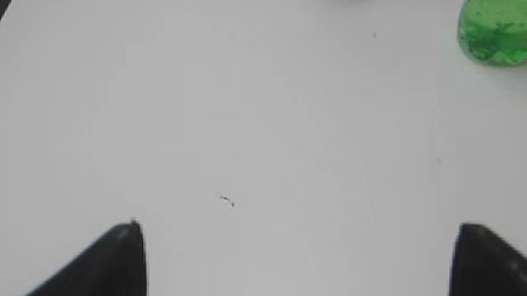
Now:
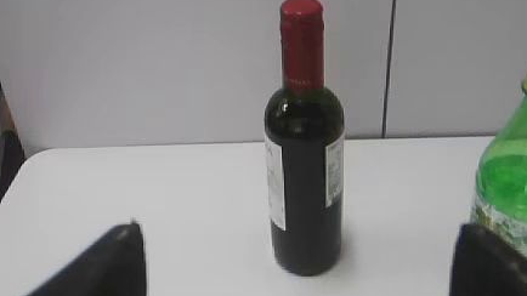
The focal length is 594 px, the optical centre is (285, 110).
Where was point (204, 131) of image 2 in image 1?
out of view
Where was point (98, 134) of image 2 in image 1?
out of view
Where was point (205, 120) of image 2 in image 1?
out of view
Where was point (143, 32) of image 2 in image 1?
out of view
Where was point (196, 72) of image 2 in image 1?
out of view
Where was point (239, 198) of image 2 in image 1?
out of view
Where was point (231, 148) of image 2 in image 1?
out of view
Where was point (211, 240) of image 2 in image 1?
out of view
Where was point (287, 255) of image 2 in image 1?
out of view
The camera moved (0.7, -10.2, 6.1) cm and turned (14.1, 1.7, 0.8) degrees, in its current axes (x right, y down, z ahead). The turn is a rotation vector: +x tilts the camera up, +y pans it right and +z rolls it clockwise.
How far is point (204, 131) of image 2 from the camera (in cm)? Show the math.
Same point in image 1: out of view, so can't triangulate
Depth ≈ 61.4 cm
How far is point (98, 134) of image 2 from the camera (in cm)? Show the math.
Same point in image 1: out of view, so can't triangulate
Depth ≈ 60.7 cm
